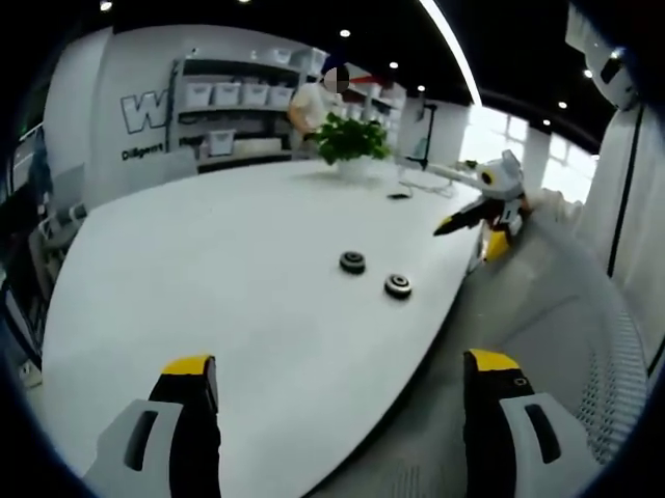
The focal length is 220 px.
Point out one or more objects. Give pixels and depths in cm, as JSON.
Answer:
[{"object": "potted plant", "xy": [348, 140], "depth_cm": 82.7}]

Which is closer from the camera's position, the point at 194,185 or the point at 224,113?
the point at 194,185

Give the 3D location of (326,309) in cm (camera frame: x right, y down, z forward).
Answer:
(-1.4, 7.1, 27.6)

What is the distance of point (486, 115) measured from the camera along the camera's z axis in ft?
10.975

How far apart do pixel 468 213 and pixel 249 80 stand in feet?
9.640

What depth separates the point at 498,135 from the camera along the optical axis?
3.363 metres

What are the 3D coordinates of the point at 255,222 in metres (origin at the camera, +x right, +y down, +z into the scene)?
(-0.187, -0.072, 0.474)

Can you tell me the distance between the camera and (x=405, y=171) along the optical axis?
1.516 metres

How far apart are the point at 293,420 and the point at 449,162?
212.24 inches

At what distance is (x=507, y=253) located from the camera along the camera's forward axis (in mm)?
301

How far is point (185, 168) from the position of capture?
943mm

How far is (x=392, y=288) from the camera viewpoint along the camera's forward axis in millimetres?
304

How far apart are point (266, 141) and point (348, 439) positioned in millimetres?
2800

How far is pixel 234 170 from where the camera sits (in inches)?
39.38

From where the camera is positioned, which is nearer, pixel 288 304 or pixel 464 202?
pixel 288 304

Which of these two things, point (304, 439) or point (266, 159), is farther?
point (266, 159)

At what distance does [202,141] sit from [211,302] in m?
2.655

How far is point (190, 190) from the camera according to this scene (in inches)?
26.75
